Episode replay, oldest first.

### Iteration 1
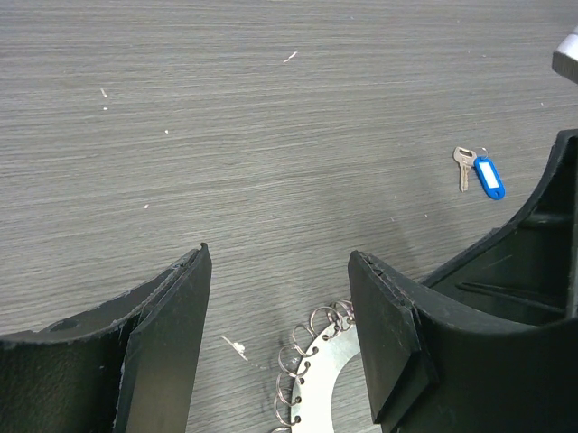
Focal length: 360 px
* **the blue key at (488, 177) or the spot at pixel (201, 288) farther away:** The blue key at (488, 177).
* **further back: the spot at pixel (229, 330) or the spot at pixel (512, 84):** The spot at pixel (512, 84).

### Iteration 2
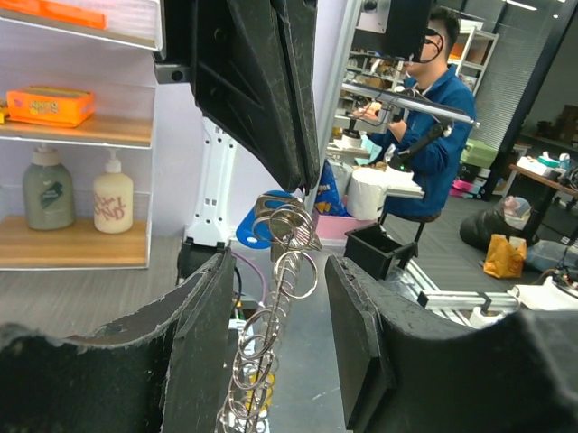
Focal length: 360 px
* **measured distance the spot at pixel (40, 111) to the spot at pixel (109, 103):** 15.6 cm.

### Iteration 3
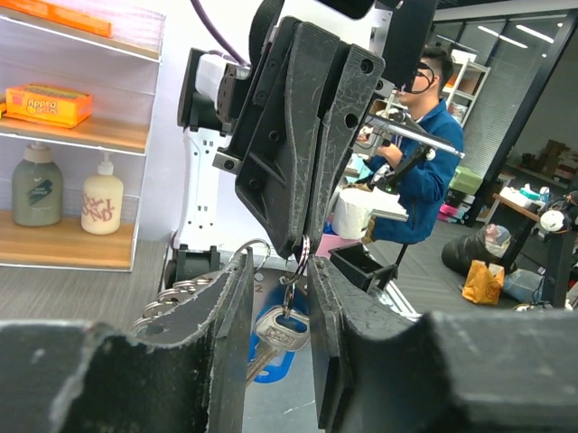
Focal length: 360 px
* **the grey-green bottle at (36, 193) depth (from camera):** 70.1 cm.
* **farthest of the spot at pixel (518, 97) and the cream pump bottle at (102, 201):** The spot at pixel (518, 97).
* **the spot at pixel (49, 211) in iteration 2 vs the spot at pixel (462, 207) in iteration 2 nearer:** The spot at pixel (49, 211) in iteration 2.
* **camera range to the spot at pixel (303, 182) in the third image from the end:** 30.7 cm.
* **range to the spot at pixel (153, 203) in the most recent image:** 83.7 cm.
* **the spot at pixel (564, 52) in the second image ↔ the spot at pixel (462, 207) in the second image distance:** 203.8 cm.
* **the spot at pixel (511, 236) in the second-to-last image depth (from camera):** 289.8 cm.
